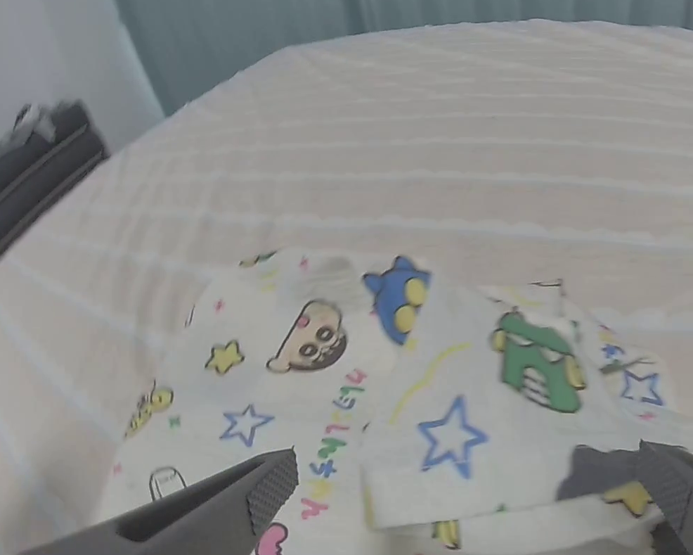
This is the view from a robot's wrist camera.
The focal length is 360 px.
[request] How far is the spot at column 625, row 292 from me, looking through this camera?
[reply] It's 18.3 cm away.
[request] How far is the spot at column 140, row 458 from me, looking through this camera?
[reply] It's 17.9 cm away.
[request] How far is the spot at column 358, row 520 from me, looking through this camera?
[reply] It's 12.6 cm away.
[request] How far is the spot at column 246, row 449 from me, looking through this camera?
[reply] It's 16.7 cm away.
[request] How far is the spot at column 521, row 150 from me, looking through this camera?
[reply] It's 33.3 cm away.
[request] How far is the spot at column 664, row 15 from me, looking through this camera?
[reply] It's 77.4 cm away.
